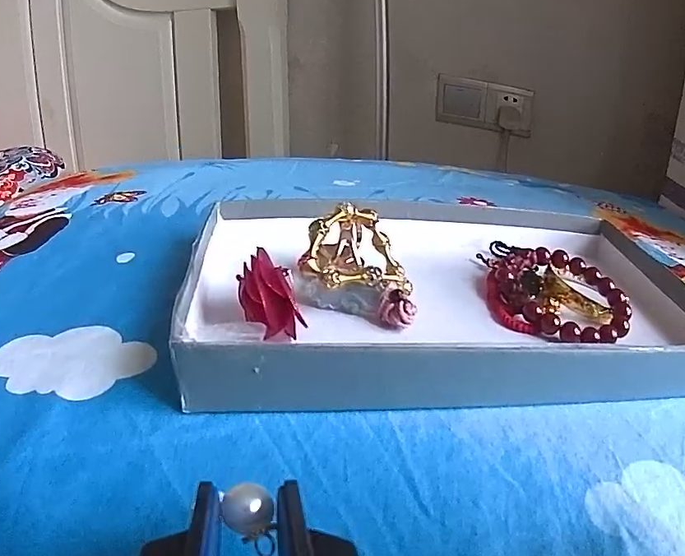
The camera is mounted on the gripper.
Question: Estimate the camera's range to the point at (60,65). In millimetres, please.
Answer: roughly 861 millimetres

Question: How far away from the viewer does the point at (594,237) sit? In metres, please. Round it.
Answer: roughly 0.37 metres

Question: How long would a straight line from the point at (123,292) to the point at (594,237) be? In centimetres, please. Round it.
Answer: roughly 34 centimetres

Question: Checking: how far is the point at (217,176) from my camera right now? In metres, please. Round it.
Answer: roughly 0.49 metres

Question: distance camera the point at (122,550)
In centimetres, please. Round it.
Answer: roughly 13 centimetres

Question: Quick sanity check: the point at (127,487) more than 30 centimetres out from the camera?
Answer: no

